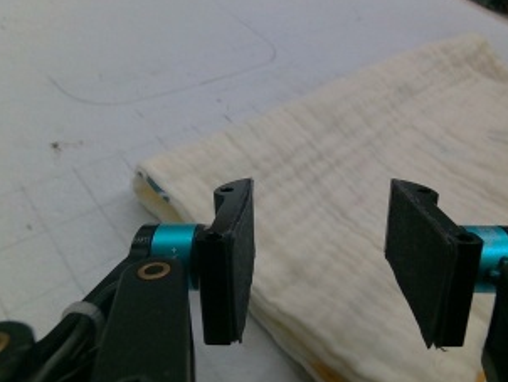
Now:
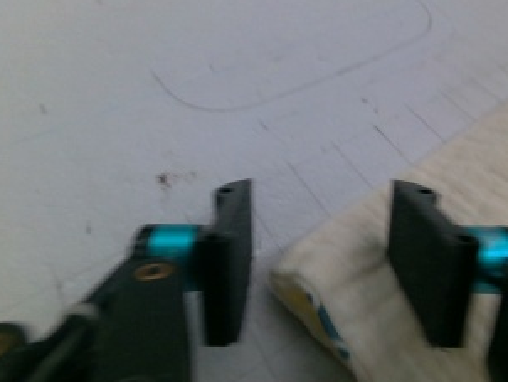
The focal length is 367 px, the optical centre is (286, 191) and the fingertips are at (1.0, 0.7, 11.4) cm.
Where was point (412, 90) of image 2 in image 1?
[255, 95]
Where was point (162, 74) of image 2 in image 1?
[57, 79]
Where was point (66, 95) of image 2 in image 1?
out of view
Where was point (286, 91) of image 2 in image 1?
[160, 93]
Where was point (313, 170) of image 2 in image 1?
[175, 141]
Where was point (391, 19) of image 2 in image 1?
[245, 51]
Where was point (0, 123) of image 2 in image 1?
out of view
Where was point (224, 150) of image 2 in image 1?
[107, 128]
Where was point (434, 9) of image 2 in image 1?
[279, 47]
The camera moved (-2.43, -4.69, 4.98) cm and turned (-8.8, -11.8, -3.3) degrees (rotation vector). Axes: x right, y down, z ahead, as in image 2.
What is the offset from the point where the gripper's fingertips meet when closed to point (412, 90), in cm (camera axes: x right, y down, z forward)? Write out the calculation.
Same point in image 1: (255, 95)
Lens distortion: small
Corrected for the turn = (255, 95) rotated by (8.8, 11.8, 3.3) degrees = (339, 31)
Shift in x = 339 - 412 = -73 px
Pixels from centre = 339 - 286 = 53 px
Depth = (focal length * move right - pixels from centre * move ahead) / shift = (367 * (-2.43) - 53 * 4.98) / (-73) = (-891.81 - 263.94) / (-73) = -1155.75 / (-73) = 15.8 cm
Right of the camera = (x - centre x) * depth / focal length = (412 - 286) * 15.8 / 367 = 5.4 cm
Down from the camera = (y - centre y) * depth / focal length = (90 - 191) * 15.8 / 367 = -4.3 cm
Offset = (right, down, depth) - fingertips = (5.4, -4.3, 15.8) - (1.0, 0.7, 11.4) = (4.4, -5.0, 4.4) cm
Between the fingers? no
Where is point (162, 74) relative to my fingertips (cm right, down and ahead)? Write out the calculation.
Same point in image 1: (57, 79)
Lens distortion: small
Corrected for the turn = (57, 79) rotated by (8.8, 11.8, 3.3) degrees = (149, 18)
Shift in y = 18 - 74 = -56 px
Pixels from centre = 18 - 191 = -173 px
Depth = (focal length * move down - pixels from centre * move ahead) / shift = (367 * (-4.69) - (-173) * 4.98) / (-56) = (-1721.23 - (-861.54)) / (-56) = -859.69 / (-56) = 15.4 cm
Right of the camera = (x - centre x) * depth / focal length = (162 - 286) * 15.4 / 367 = -5.2 cm
Down from the camera = (y - centre y) * depth / focal length = (74 - 191) * 15.4 / 367 = -4.9 cm
Offset = (right, down, depth) - fingertips = (-5.2, -4.9, 15.4) - (1.0, 0.7, 11.4) = (-6.2, -5.6, 4.0) cm
Between the fingers? no
